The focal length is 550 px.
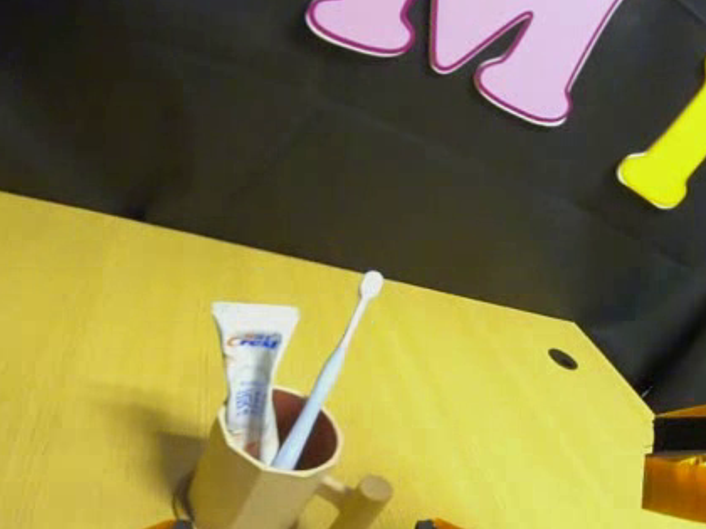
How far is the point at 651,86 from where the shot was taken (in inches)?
23.83

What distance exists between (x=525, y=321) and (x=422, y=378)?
1.043 feet

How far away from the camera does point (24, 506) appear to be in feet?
0.85

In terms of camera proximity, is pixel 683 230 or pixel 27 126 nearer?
pixel 27 126

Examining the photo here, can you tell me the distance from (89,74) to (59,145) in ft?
0.35

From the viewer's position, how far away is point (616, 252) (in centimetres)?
79.1

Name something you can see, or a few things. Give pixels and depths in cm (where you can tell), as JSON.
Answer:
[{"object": "white toothbrush", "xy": [328, 371]}, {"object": "white toothpaste tube", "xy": [251, 378], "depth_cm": 29.1}]

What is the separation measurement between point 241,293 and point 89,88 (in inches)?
12.17

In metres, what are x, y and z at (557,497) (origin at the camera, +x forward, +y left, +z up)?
(0.471, -0.212, -0.264)

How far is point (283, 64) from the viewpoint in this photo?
20.71 inches

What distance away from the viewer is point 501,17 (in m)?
0.52

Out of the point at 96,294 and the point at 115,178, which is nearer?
the point at 96,294

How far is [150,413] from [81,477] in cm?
9.0

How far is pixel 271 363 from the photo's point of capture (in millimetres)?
293

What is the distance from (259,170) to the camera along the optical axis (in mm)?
613

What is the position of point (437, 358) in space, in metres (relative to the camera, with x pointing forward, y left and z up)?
(0.629, -0.103, -0.127)

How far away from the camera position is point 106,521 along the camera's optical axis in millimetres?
279

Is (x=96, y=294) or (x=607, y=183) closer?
(x=96, y=294)
